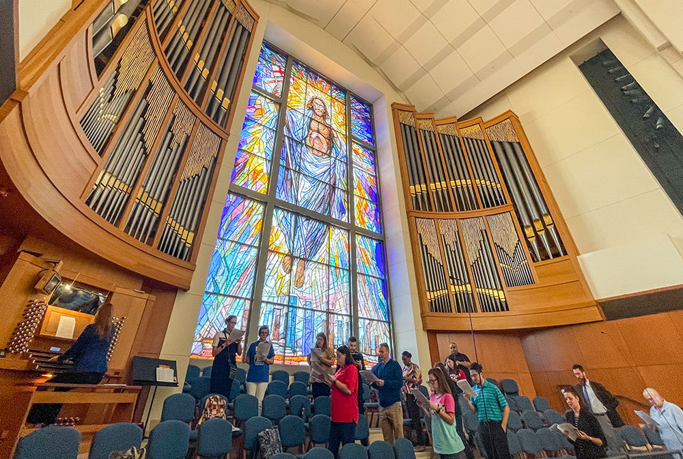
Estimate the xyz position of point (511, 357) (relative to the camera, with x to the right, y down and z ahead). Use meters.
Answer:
(3.20, 2.40, 6.60)

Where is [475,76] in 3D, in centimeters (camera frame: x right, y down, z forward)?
(367, -419, 966)

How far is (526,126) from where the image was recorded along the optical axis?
28.9ft

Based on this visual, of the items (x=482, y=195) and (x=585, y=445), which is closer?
(x=585, y=445)

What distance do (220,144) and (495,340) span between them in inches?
237

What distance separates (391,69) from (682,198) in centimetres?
733

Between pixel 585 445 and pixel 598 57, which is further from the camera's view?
pixel 598 57

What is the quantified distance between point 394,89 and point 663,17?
5939mm

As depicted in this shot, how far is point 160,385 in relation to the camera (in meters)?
3.38

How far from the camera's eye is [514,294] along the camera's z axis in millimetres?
6559

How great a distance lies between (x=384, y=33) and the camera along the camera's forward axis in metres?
9.50

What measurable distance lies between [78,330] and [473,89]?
33.8 feet

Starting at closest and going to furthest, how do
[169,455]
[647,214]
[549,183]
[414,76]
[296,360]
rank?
[169,455] → [296,360] → [647,214] → [549,183] → [414,76]

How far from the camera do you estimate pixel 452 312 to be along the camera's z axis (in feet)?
21.7

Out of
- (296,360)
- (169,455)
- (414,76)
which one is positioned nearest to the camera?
(169,455)

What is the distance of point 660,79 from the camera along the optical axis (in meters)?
6.88

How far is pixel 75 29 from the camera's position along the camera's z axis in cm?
217

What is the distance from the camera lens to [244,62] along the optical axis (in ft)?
21.1

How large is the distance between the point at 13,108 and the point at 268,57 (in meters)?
6.99

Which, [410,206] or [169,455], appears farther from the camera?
[410,206]

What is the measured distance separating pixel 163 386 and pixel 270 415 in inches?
48.0

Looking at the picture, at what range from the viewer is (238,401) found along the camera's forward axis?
3.28 m

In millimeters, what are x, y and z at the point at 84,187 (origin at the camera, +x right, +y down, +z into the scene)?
(-2231, -361, 3047)
